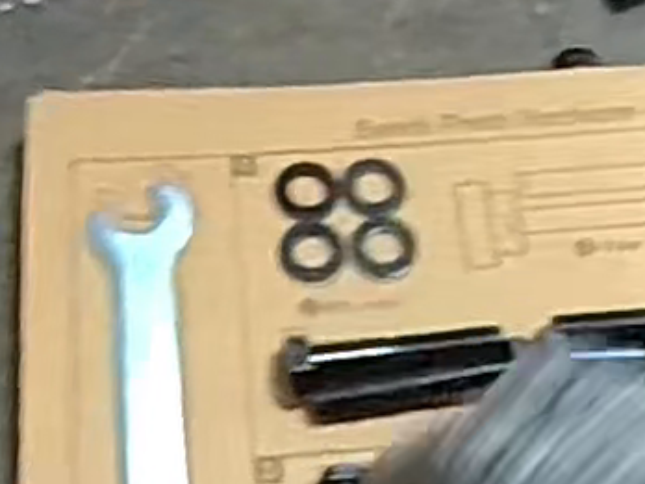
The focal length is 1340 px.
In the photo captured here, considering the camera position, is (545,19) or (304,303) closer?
(304,303)

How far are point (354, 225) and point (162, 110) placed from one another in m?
0.069

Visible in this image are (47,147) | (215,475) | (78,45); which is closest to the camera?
(215,475)

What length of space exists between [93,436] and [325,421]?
6.1 cm

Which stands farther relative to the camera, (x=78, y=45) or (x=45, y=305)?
(x=78, y=45)

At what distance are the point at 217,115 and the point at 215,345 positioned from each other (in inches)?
3.00

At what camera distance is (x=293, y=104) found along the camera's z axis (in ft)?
1.333

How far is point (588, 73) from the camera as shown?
0.420 metres

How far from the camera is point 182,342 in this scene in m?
0.366

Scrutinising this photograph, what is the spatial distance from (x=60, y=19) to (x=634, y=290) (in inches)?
8.13

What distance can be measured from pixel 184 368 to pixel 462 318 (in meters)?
0.079

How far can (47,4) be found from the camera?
448mm

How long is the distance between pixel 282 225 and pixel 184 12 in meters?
0.100

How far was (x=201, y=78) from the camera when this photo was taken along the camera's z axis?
43.5 centimetres

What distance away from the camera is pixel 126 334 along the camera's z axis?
367mm

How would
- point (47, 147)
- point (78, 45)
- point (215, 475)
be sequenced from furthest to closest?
point (78, 45), point (47, 147), point (215, 475)

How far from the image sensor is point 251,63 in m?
0.439

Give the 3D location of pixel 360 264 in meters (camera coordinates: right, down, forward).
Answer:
(0.011, 0.006, 0.385)

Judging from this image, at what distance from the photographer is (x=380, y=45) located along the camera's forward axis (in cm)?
44.4

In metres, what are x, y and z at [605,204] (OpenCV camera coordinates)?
(0.084, -0.011, 0.398)

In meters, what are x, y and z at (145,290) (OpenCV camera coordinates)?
(-0.049, 0.013, 0.372)

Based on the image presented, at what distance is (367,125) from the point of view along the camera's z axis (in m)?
0.404

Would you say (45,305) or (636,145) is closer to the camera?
(45,305)
